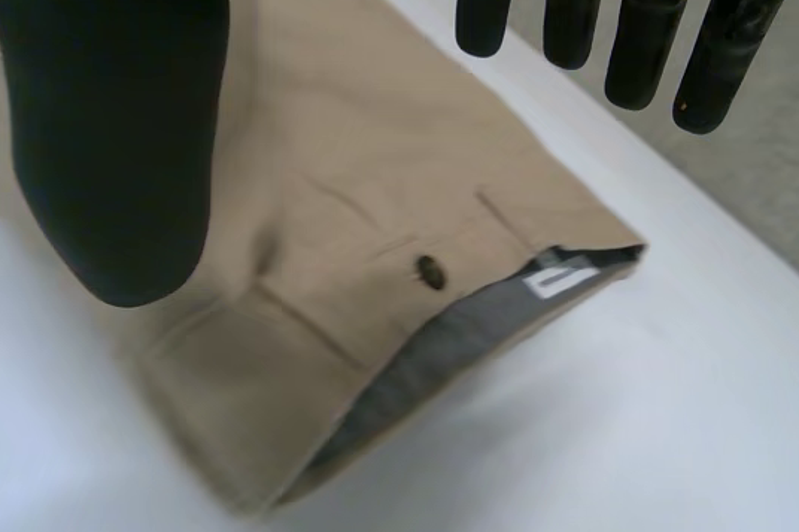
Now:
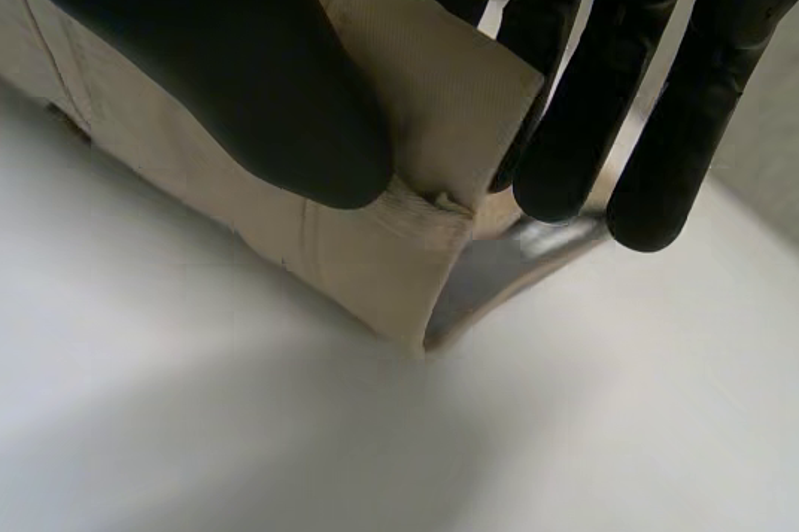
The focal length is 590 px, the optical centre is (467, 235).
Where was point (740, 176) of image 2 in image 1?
[750, 207]
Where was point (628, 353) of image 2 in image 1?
[634, 388]
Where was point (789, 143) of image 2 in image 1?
[798, 175]
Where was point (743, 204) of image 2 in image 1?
[753, 235]
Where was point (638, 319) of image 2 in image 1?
[645, 354]
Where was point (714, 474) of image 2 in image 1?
[717, 508]
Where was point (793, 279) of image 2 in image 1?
out of view
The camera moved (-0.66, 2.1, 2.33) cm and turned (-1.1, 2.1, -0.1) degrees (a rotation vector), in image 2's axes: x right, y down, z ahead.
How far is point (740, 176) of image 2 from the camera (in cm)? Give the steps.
Match in image 1: (750, 207)
Lens distortion: small
Without the rotation = (750, 207) rotated by (1.1, -2.1, 0.1) degrees = (724, 197)
Disparity in y = 197 - 176 = 21 px
Pixels from centre = 197 - 235 = -38 px
Depth = (focal length * move down - pixels from centre * move ahead) / disparity = (590 * 2.1 - (-38) * 2.33) / 21 = (1239 - (-88.54)) / 21 = 1327.54 / 21 = 63.2 cm
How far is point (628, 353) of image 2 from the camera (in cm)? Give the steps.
Match in image 1: (634, 388)
Lens distortion: small
Without the rotation = (634, 388) rotated by (1.1, -2.1, 0.1) degrees = (610, 375)
Disparity in y = 375 - 353 = 22 px
Pixels from centre = 375 - 235 = 140 px
Depth = (focal length * move down - pixels from centre * move ahead) / disparity = (590 * 2.1 - 140 * 2.33) / 22 = (1239 - 326.2) / 22 = 912.8 / 22 = 41.5 cm
